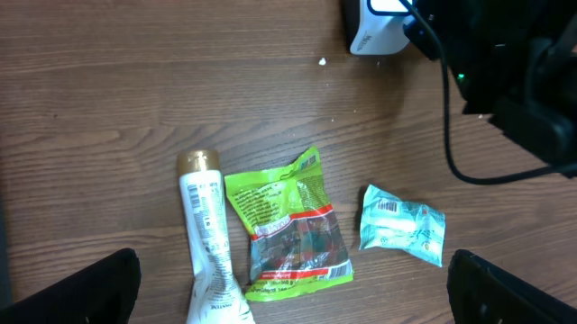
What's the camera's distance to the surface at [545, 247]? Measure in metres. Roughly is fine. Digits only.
0.45
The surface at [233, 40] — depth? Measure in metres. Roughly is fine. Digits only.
0.41
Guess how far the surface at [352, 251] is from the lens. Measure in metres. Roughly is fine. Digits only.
0.39
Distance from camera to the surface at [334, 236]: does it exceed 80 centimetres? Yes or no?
no
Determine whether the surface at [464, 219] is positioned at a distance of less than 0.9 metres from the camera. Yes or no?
yes
